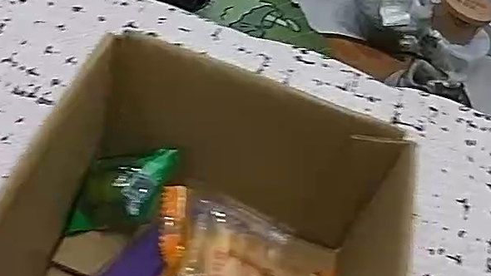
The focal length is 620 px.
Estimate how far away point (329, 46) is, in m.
1.256
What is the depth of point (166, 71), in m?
0.295
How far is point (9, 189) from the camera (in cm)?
21.7
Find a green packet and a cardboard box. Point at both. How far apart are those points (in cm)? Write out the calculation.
Green packet: at (119, 192), depth ≈ 29.7 cm
Cardboard box: at (332, 174), depth ≈ 31.1 cm
Offset across the image ≈ 10.5 cm
Depth offset = 31.1 - 29.7 = 1.4 cm
Distance = √(offset across the image² + depth offset²) = √(10.5² + 1.4²) = 10.6 cm
